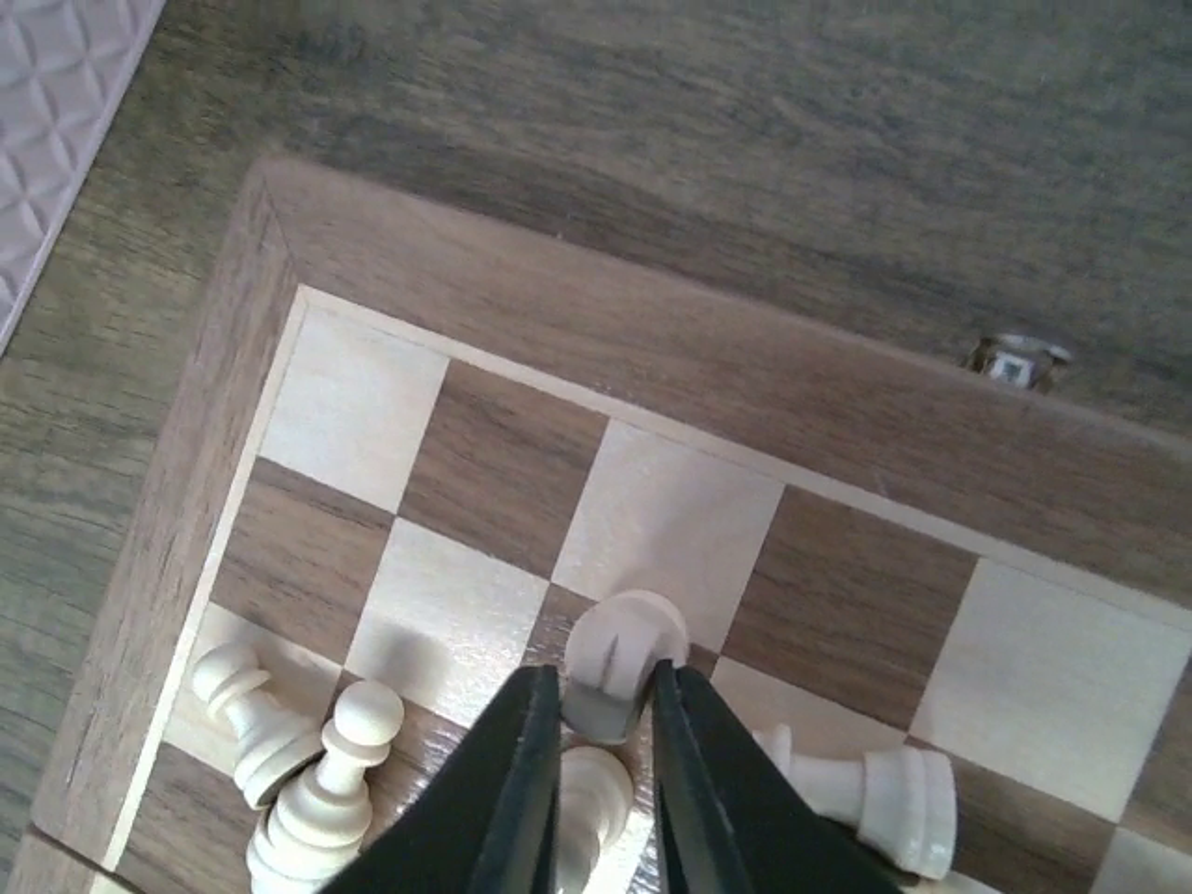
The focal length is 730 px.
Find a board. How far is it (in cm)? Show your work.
Location: (429, 498)
Edges: (120, 579), (1171, 582)
Span in pixels = √((1171 - 120)² + (582 - 579)²) = 1051 px
Physical span ≈ 18.2 cm
Depth = focal length × physical span / span in pixels = 730 × 18.2 / 1051 = 12.6 cm
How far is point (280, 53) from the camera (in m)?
0.166
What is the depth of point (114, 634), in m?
0.143
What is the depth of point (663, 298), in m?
0.121
